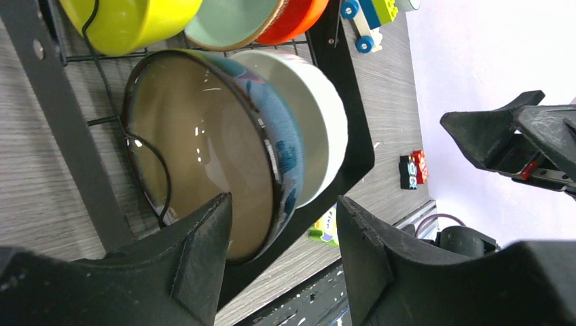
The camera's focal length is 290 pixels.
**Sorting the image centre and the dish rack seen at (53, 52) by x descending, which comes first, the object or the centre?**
the centre

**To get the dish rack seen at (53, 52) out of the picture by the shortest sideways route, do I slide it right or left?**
left

